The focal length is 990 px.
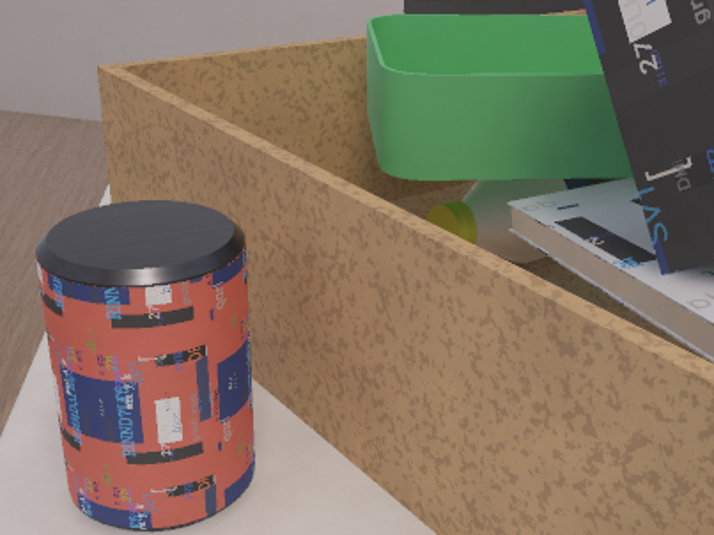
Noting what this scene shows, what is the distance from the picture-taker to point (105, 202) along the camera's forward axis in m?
0.700

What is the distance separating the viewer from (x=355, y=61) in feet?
2.110

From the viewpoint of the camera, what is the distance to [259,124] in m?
0.618

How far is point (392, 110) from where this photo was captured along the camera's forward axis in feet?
1.669

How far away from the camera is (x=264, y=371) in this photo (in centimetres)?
47.1

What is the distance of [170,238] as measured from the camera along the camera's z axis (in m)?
0.360

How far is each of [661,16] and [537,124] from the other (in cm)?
14.5

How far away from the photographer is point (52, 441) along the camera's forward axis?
1.429ft

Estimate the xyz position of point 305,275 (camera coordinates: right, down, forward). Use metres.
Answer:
(-0.021, 0.003, 0.416)

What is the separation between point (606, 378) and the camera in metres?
0.282

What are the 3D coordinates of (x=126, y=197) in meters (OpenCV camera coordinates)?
(-0.129, -0.039, 0.566)

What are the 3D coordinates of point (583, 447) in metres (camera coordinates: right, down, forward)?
(0.069, 0.055, 0.297)

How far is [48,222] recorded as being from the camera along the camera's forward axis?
7.865 ft
